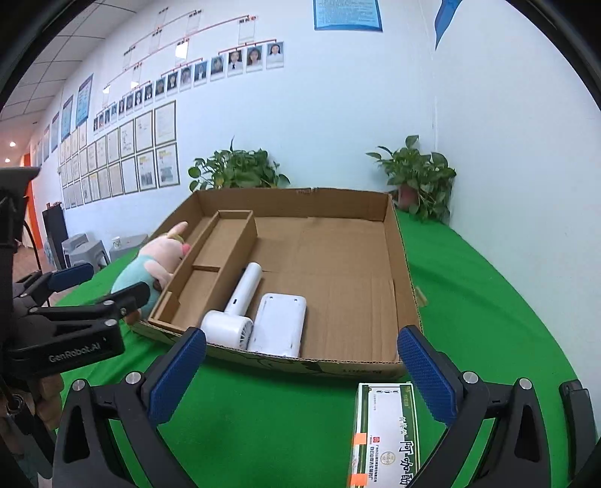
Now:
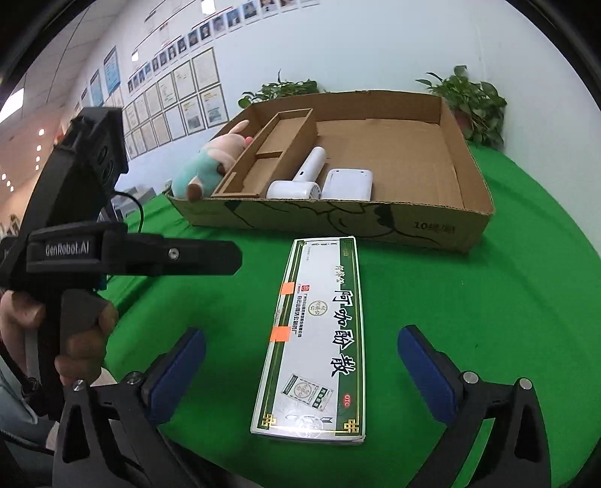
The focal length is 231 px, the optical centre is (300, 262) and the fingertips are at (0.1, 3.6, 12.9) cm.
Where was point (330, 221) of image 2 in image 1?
[260, 363]
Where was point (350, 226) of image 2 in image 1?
[279, 367]
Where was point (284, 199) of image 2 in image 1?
[215, 345]
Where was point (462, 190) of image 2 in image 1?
[399, 315]
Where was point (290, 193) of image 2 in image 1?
[223, 331]
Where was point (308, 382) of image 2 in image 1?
out of view
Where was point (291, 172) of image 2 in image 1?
[227, 290]
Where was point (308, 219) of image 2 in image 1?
[239, 358]
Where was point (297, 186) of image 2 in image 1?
[230, 321]
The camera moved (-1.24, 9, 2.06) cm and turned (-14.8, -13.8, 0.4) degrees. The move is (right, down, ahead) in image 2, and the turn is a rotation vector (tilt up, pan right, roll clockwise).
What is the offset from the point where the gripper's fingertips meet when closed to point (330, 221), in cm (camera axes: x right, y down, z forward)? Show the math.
Same point in image 1: (260, 363)
Lens distortion: too large to triangulate
Depth ≈ 23.5 cm
Right of the camera = (x - centre x) × depth / focal length = (330 - 300) × 23.5 / 231 = 3.1 cm
Down from the camera = (y - centre y) × depth / focal length = (221 - 262) × 23.5 / 231 = -4.2 cm
From the fingertips = (right, down, depth) - fingertips = (3.1, -4.2, 23.5) - (0.1, 3.6, 12.9) = (3.0, -7.8, 10.6) cm
Is that point where the fingertips would close? no
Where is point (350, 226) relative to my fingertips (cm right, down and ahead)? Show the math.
Same point in image 1: (279, 367)
Lens distortion: too large to triangulate
Depth ≈ 23.1 cm
Right of the camera ≈ 5.2 cm
Down from the camera ≈ -3.7 cm
From the fingertips = (right, down, depth) - fingertips = (5.2, -3.7, 23.1) - (0.1, 3.6, 12.9) = (5.1, -7.3, 10.2) cm
Is that point where the fingertips would close? no
